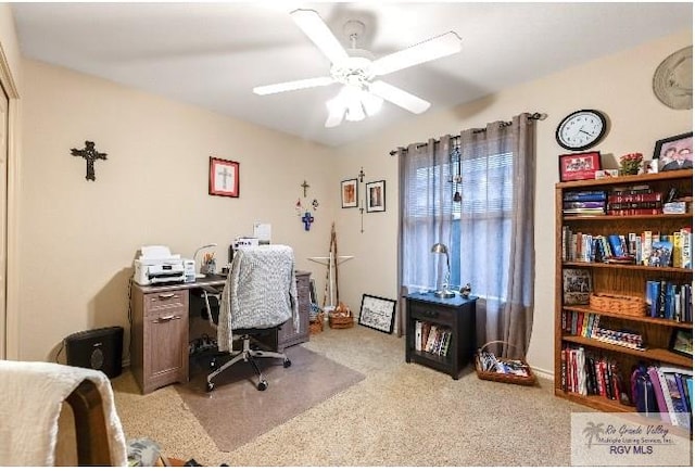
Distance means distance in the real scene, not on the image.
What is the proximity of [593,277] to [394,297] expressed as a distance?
184 cm

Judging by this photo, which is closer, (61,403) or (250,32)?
(61,403)

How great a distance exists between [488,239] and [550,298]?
2.11ft

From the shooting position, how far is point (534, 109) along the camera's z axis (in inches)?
97.3

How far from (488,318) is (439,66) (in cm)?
208

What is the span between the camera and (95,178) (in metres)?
2.47

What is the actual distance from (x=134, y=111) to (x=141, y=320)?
1.77 metres

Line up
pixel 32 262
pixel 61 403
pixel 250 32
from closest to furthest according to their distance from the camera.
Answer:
pixel 61 403
pixel 250 32
pixel 32 262

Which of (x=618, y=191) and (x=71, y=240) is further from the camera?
(x=71, y=240)

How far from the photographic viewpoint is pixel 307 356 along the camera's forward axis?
9.34 ft

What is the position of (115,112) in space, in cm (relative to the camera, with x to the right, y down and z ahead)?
(-193, -102, 256)

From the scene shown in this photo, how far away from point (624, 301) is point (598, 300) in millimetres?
134

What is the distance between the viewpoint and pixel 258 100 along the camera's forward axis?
2857mm

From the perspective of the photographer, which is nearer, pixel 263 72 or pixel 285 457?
pixel 285 457

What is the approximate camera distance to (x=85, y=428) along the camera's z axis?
58 cm

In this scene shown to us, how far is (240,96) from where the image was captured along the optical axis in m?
2.75

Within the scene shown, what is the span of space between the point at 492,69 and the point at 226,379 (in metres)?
3.12

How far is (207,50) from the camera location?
2.06 meters

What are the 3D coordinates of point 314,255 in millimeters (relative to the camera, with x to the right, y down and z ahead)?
(-435, 264, 4047)

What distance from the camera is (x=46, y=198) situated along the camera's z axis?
2.27m

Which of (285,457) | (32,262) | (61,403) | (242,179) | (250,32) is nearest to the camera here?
(61,403)

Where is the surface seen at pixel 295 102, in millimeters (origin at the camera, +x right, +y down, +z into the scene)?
(-484, -1247, 2887)

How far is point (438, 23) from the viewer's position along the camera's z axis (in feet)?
5.88
